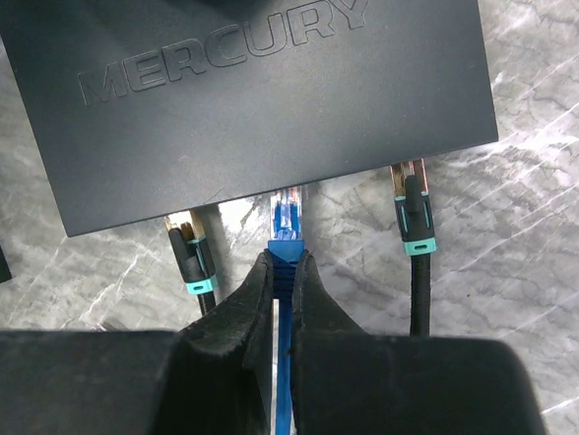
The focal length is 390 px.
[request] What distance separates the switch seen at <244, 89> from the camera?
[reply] about 12.8 cm
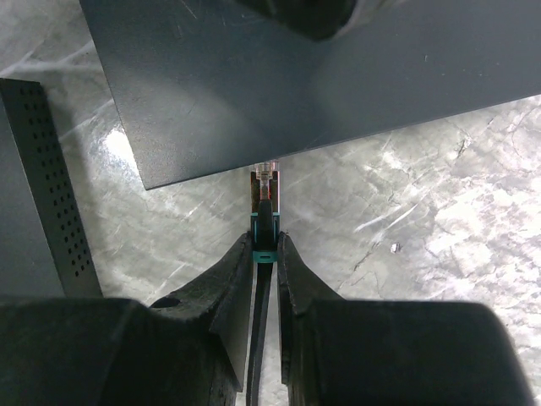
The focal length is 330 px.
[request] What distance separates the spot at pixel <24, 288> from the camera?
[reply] about 12.1 cm
